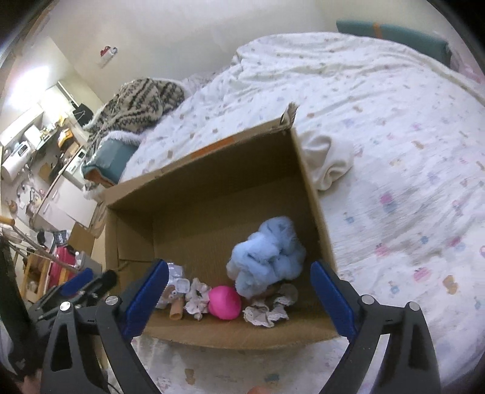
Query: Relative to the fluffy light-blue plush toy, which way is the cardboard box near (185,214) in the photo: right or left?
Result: Left.
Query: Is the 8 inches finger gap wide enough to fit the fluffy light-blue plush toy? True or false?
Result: True.
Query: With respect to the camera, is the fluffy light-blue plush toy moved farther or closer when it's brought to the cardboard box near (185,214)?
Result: Farther.
